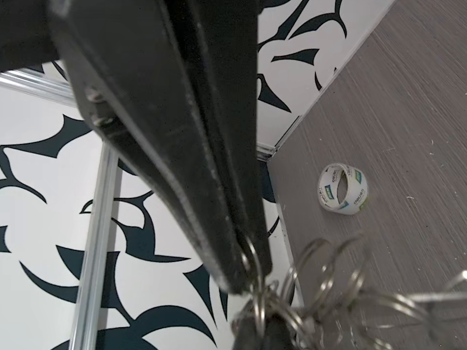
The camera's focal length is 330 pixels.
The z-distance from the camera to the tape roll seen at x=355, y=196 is fifty-nine centimetres.
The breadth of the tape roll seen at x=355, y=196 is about ten centimetres.
